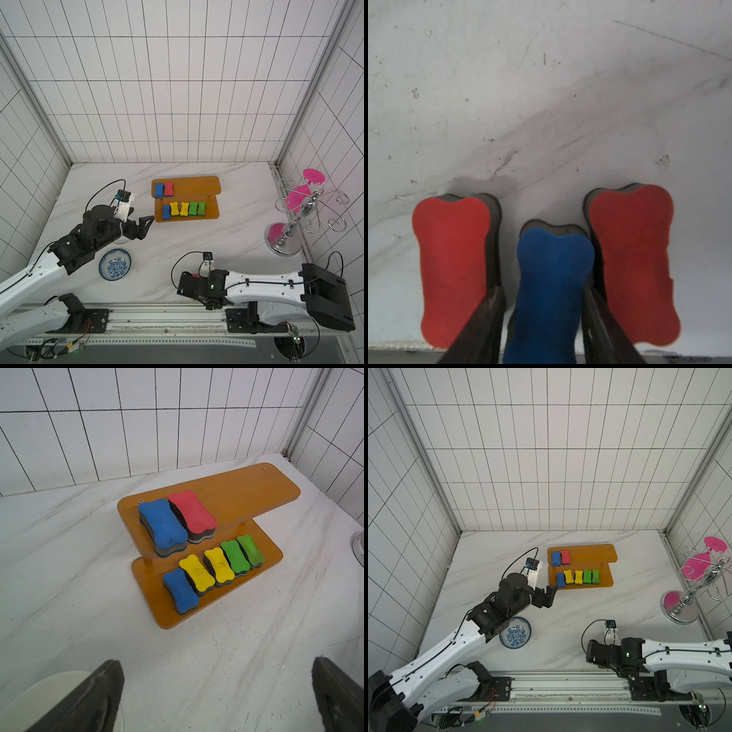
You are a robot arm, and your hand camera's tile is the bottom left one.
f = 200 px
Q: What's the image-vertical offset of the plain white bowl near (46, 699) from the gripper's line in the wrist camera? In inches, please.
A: down by 5.6 in
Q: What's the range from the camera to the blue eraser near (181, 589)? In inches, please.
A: 13.1 in
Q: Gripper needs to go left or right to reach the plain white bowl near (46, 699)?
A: left
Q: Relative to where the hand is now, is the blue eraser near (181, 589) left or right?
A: left
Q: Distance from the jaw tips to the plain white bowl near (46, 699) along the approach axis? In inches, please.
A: 2.5 in
